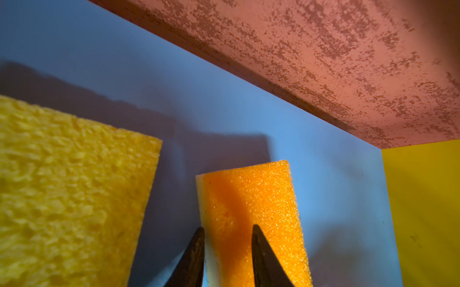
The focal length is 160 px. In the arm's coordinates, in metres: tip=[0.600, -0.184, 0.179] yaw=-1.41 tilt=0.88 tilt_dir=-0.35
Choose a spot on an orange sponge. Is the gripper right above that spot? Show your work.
Orange sponge: at (245, 196)
Where the gripper would land: (228, 233)
Error right in the picture ≈ 0.008 m
Error up in the picture ≈ 0.020 m
Picture right, in the arm's axes = (cos(yaw), sin(yaw)) = (cos(-1.41), sin(-1.41)) = (0.160, -0.987)
Picture up, in the arm's axes = (-sin(yaw), cos(yaw)) = (0.987, 0.160)
Move = error right × picture right + error up × picture up = 0.008 × (0.160, -0.987) + 0.020 × (0.987, 0.160) = (0.021, -0.005) m
Target = tip + move = (0.600, -0.184) + (0.021, -0.005) = (0.621, -0.189) m
Distance to move = √(0.021² + (-0.005)²) = 0.022 m
Lined up (within 0.02 m)? 0.022 ≥ 0.02, so no
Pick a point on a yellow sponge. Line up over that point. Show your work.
Yellow sponge: at (79, 168)
Where the gripper would land: (228, 233)
Error right in the picture ≈ -0.073 m
Error up in the picture ≈ 0.032 m
Picture right, in the arm's axes = (cos(yaw), sin(yaw)) = (cos(-1.41), sin(-1.41)) = (0.160, -0.987)
Picture up, in the arm's axes = (-sin(yaw), cos(yaw)) = (0.987, 0.160)
Move = error right × picture right + error up × picture up = -0.073 × (0.160, -0.987) + 0.032 × (0.987, 0.160) = (0.020, 0.077) m
Target = tip + move = (0.600, -0.184) + (0.020, 0.077) = (0.620, -0.107) m
Distance to move = √(0.020² + 0.077²) = 0.080 m
Lined up already (within 0.02 m)? 0.080 ≥ 0.02, so no
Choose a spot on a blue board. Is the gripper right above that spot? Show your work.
Blue board: at (82, 63)
Where the gripper would land: (228, 233)
Error right in the picture ≈ -0.084 m
Error up in the picture ≈ 0.086 m
Picture right, in the arm's axes = (cos(yaw), sin(yaw)) = (cos(-1.41), sin(-1.41)) = (0.160, -0.987)
Picture up, in the arm's axes = (-sin(yaw), cos(yaw)) = (0.987, 0.160)
Move = error right × picture right + error up × picture up = -0.084 × (0.160, -0.987) + 0.086 × (0.987, 0.160) = (0.071, 0.097) m
Target = tip + move = (0.600, -0.184) + (0.071, 0.097) = (0.671, -0.087) m
Distance to move = √(0.071² + 0.097²) = 0.120 m
Lined up (within 0.02 m)? 0.120 ≥ 0.02, so no
